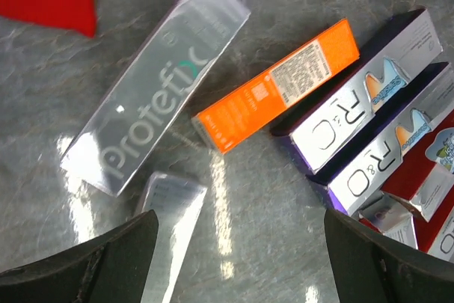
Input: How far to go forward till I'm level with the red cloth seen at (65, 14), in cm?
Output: 13.3 cm
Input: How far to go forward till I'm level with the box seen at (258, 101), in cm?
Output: 12.1 cm
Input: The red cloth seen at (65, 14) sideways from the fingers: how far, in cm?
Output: 12.0 cm to the left
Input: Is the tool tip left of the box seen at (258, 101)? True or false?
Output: true
